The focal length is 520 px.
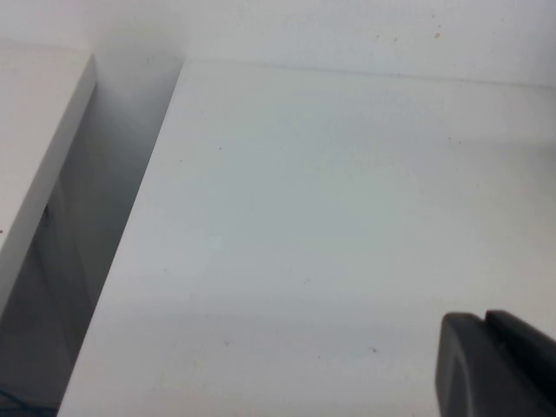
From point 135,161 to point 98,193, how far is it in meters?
0.08

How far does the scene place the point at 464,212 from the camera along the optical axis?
41.6cm

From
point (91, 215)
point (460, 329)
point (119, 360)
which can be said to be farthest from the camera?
point (91, 215)

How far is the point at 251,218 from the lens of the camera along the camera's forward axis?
1.292 feet

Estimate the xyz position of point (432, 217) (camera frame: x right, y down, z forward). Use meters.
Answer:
(0.122, 0.002, 0.408)

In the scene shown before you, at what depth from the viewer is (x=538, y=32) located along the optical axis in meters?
0.56

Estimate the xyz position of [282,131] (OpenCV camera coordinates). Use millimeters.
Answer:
(8, -79, 493)

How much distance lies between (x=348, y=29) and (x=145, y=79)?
22.9 centimetres

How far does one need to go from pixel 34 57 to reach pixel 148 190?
267mm

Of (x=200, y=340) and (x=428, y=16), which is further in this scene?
(x=428, y=16)

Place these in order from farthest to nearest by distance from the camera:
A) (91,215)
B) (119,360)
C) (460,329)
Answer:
(91,215)
(119,360)
(460,329)

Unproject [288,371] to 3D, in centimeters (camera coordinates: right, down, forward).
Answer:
(0.8, 8.7, 29.4)

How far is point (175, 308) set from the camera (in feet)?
1.06

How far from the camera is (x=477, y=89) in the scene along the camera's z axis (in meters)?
0.59

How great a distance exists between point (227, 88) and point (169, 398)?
14.21 inches

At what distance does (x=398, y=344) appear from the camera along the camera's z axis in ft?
1.03

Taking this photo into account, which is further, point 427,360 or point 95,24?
point 95,24

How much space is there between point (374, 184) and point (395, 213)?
39 millimetres

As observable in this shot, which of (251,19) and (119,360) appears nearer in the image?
(119,360)

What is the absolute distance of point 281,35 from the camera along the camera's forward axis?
21.93 inches

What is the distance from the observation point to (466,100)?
1.854 feet

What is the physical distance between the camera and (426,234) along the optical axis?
392 millimetres

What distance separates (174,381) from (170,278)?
7.6 cm
